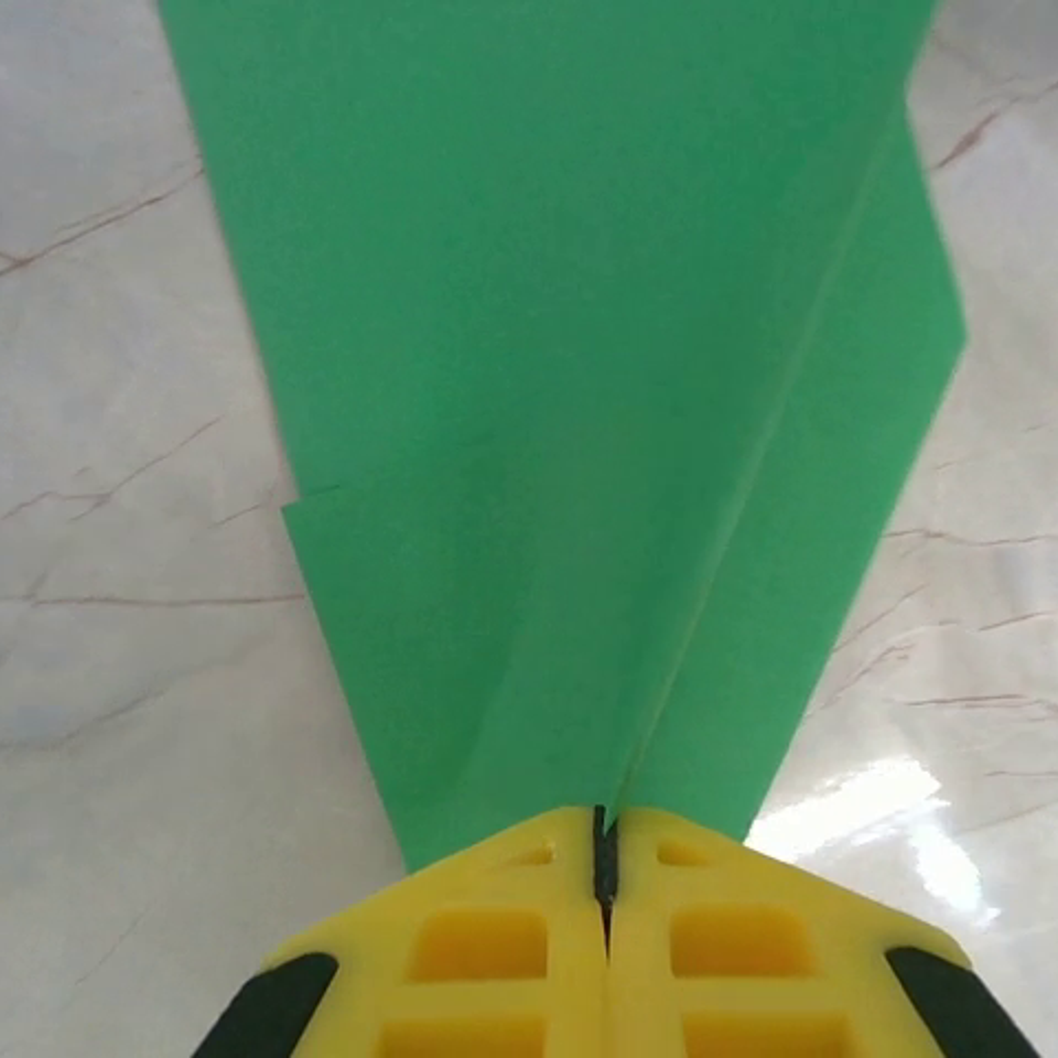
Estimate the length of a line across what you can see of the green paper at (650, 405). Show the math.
True span ≈ 9.0 cm
Opposite edges: (282, 433), (939, 384)
Apparent span = √((939 − 282)² + (433 − 384)²) = 659 px
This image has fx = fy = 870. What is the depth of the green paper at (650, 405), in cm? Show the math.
Depth = focal length × true span / apparent span = 870 × 9.0 / 659 = 11.9 cm
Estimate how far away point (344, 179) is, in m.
0.11
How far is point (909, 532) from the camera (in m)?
0.12
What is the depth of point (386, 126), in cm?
10.9
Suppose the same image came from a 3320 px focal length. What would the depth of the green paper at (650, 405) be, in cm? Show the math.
Depth = focal length × true span / apparent span = 3320 × 9.0 / 659 = 45.3 cm
